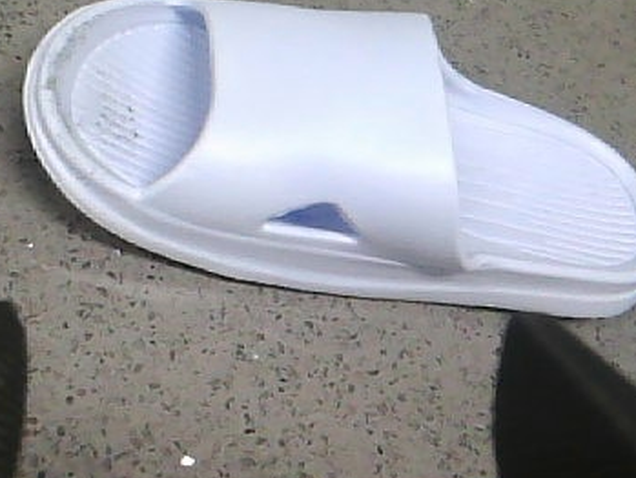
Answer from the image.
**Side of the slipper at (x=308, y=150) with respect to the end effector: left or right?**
Right.

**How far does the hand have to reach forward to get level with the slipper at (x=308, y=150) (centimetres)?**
14.1 cm.

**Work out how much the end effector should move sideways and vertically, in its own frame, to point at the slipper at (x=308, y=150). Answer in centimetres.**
Right 1.3 cm, then down 2.8 cm.

